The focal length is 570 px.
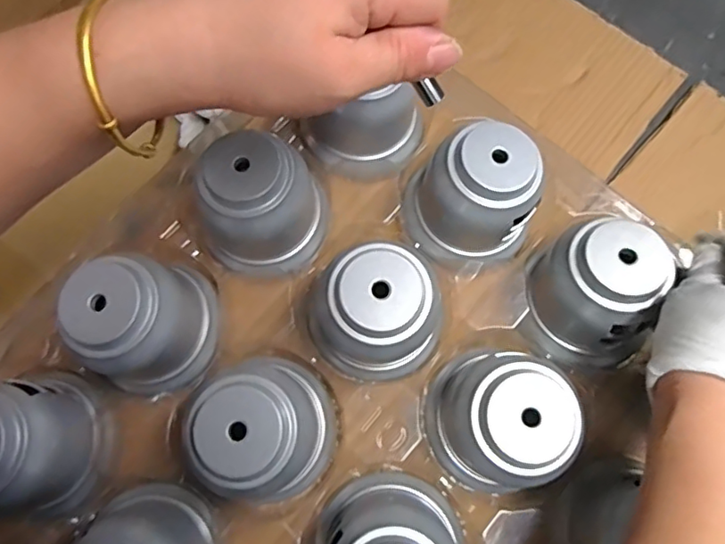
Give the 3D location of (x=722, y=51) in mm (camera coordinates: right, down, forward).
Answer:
(356, -218, 566)

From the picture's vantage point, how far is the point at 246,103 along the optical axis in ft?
0.687

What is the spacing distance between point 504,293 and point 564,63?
0.933 ft

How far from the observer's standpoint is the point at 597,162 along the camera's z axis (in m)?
0.535

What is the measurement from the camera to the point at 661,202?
52.2 cm

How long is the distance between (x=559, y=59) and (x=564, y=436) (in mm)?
404

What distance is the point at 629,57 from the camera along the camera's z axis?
56.0cm

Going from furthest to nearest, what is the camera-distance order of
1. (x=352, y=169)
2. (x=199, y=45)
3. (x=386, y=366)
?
1. (x=352, y=169)
2. (x=386, y=366)
3. (x=199, y=45)

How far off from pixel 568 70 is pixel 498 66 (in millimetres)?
68

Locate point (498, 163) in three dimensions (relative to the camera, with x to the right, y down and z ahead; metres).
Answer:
(0.081, -0.065, 0.343)

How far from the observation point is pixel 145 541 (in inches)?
12.30

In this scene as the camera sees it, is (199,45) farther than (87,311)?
No

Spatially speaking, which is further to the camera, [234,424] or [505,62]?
[505,62]

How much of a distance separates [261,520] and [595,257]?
26.4 centimetres

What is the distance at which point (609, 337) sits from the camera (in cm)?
34.2

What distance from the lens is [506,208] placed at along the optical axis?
34.7cm

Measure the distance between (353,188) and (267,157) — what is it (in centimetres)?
9.7

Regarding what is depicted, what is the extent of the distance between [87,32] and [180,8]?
1.35 inches

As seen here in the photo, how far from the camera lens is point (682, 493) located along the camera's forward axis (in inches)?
9.29

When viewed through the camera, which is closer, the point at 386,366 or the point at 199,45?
the point at 199,45

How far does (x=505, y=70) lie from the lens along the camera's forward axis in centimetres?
55.9

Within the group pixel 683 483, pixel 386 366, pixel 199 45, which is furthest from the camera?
pixel 386 366

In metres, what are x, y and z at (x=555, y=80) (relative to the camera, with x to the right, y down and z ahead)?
(0.187, -0.186, 0.556)
